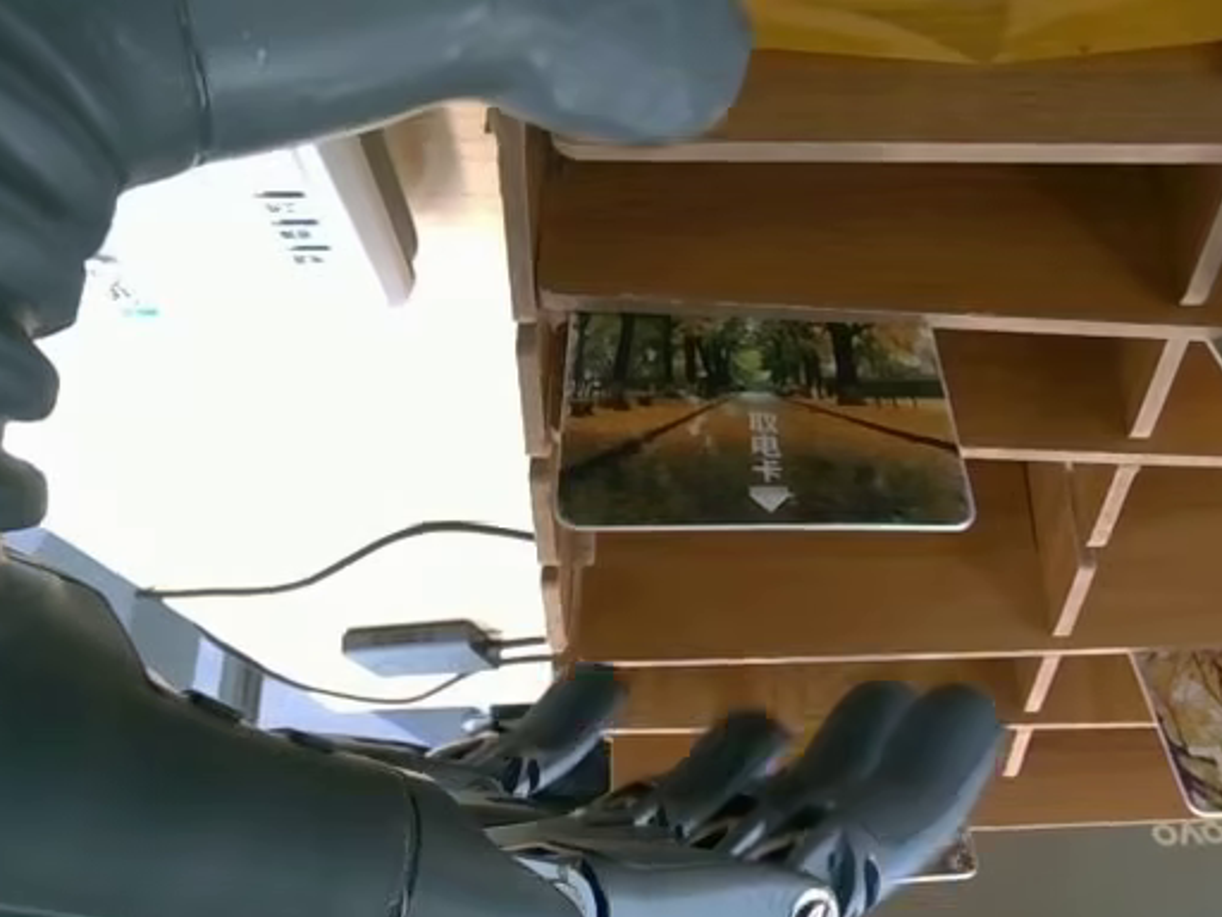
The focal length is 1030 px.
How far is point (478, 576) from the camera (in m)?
0.452
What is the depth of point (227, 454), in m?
0.337
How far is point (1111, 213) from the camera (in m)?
0.160
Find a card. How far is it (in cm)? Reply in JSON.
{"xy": [743, 421], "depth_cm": 13.7}
